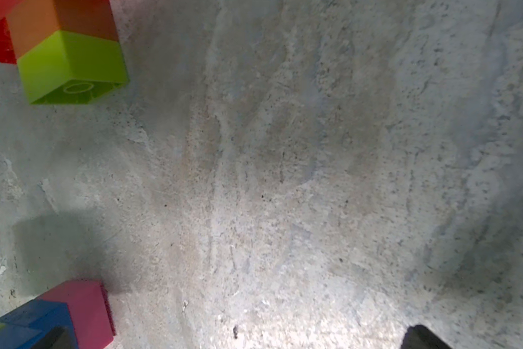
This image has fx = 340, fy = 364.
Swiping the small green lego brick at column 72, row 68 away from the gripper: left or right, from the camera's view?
left
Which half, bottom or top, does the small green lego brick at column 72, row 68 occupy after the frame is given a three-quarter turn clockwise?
bottom
